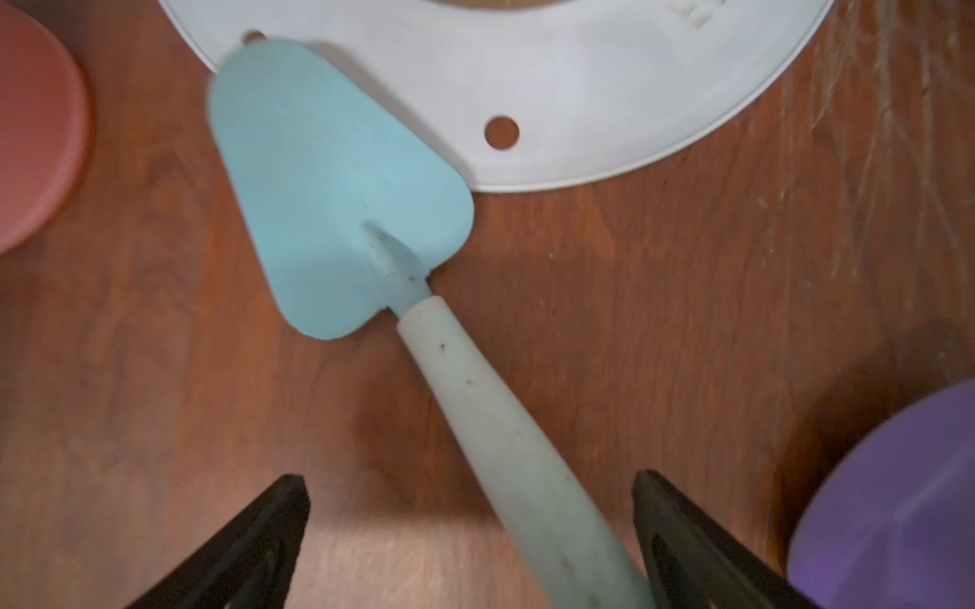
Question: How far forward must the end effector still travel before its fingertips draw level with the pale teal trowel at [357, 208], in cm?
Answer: 5.5 centimeters.

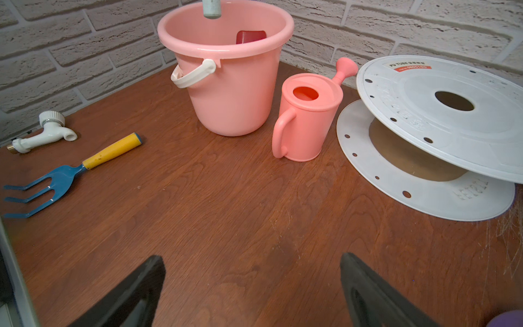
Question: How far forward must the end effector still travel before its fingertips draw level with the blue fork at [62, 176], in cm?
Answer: 21.9 centimeters.

